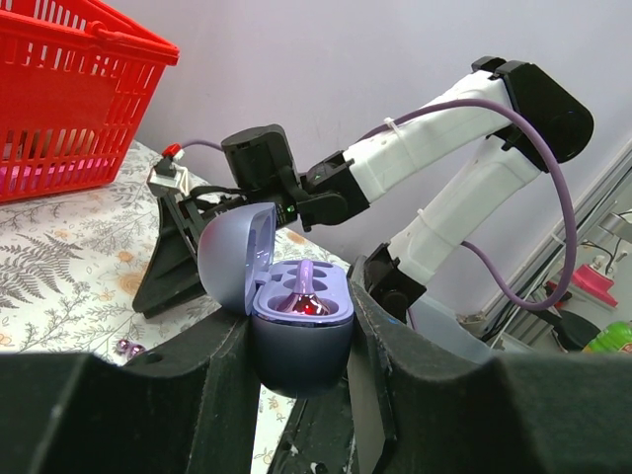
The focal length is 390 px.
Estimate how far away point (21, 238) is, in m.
0.450
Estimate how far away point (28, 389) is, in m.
0.032
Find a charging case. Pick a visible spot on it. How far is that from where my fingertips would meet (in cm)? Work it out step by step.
Where the fingertips would meet: at (304, 287), depth: about 14.9 cm
Charging case: at (299, 350), depth: about 9.2 cm
Ahead = object depth - fingertip depth = 9.2 - 14.9 = -5.7 cm
Right of the fingertips: about -0.1 cm
Down from the fingertips: about 0.8 cm
Straight-line distance = sqrt(ahead^2 + right^2 + down^2) = sqrt((-5.7)^2 + (-0.1)^2 + 0.8^2) = 5.8 cm
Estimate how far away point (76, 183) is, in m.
0.560
